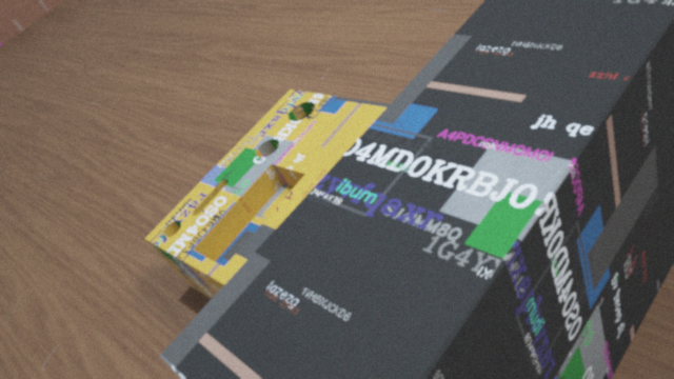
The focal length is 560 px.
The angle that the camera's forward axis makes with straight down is 51°.
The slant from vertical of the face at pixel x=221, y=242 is 1°.
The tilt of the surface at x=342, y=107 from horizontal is 0°.
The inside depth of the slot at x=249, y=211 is 1.8 cm.
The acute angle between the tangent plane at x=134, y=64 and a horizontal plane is 0°.
